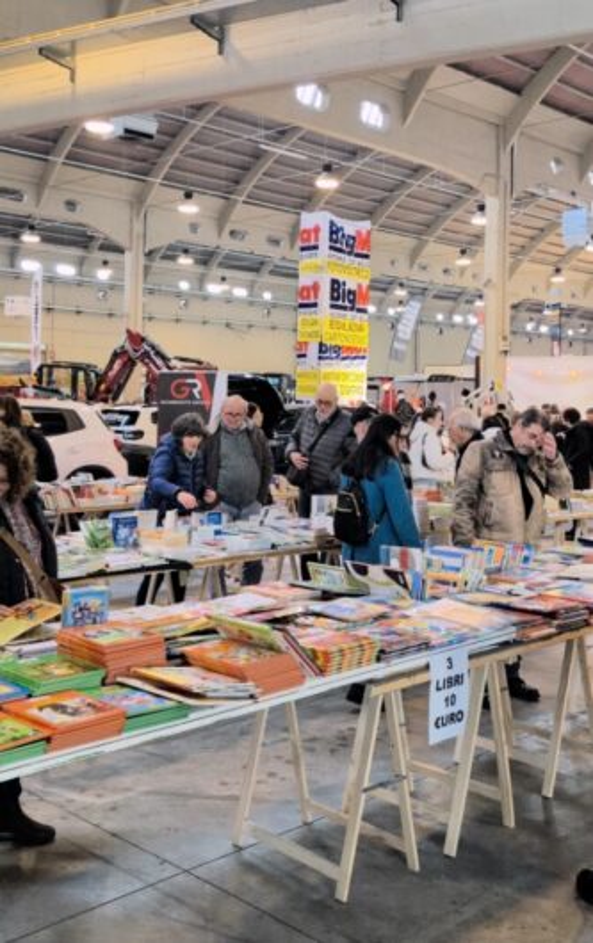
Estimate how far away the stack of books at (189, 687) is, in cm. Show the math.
Edges: (132, 671), (254, 699)
Actual span ≈ 30.3 cm
Apparent span = √((254 − 132)² + (699 − 671)²) = 125 px
Focal length ≈ 1000 px
Depth = focal length × actual span / apparent span = 1000 × 30.3 / 125 = 242.4 cm
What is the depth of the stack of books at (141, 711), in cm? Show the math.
Edges: (93, 691), (181, 718)
Actual span ≈ 21.0 cm
Apparent span = √((181 − 93)² + (718 − 691)²) = 92 px
Depth = focal length × actual span / apparent span = 1000 × 21.0 / 92 = 228.3 cm
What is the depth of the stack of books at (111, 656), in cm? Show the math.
Edges: (58, 651), (164, 639)
Actual span ≈ 27.5 cm
Apparent span = √((164 − 58)² + (651 − 639)²) = 107 px
Depth = focal length × actual span / apparent span = 1000 × 27.5 / 107 = 257.0 cm
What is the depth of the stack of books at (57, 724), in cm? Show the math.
Edges: (3, 708), (125, 720)
Actual span ≈ 26.4 cm
Apparent span = √((125 − 3)² + (720 − 708)²) = 123 px
Depth = focal length × actual span / apparent span = 1000 × 26.4 / 123 = 214.6 cm
